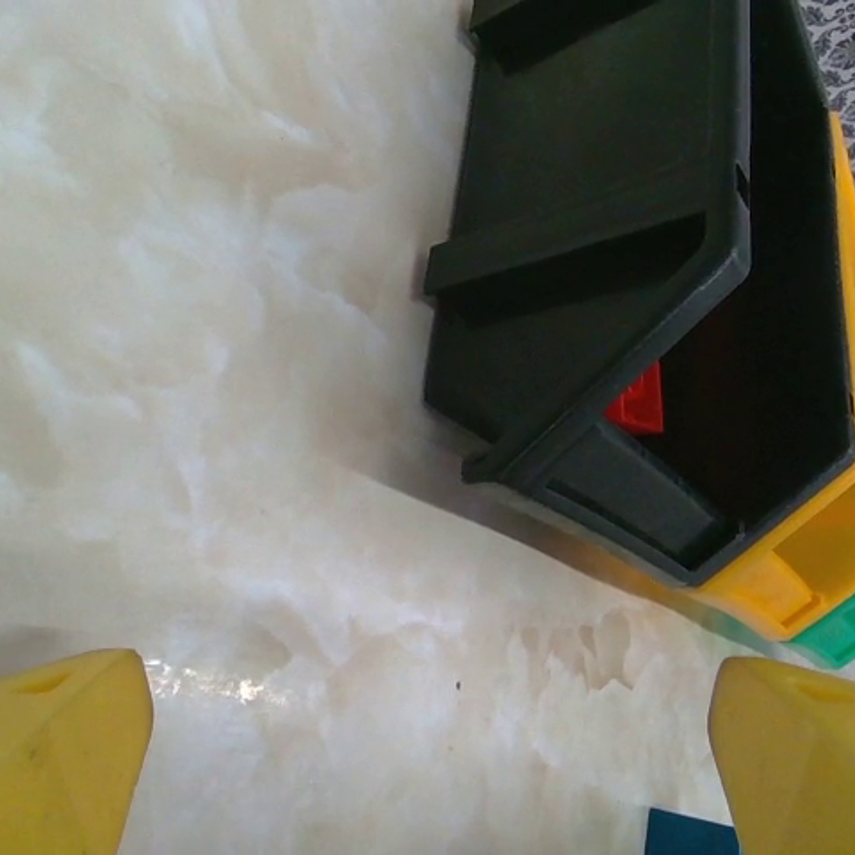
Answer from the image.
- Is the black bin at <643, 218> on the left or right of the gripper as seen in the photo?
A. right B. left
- A.
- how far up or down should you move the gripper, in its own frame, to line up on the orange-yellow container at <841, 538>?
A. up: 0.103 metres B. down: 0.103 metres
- B.
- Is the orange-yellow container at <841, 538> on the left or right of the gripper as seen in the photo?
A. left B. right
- B.
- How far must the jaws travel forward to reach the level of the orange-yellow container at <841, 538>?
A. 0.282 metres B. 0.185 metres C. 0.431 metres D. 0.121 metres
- B.
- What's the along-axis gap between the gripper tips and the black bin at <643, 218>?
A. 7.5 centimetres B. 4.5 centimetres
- A.
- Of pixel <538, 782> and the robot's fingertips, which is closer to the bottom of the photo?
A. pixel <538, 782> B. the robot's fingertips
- A.
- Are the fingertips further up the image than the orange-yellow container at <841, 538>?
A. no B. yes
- A.
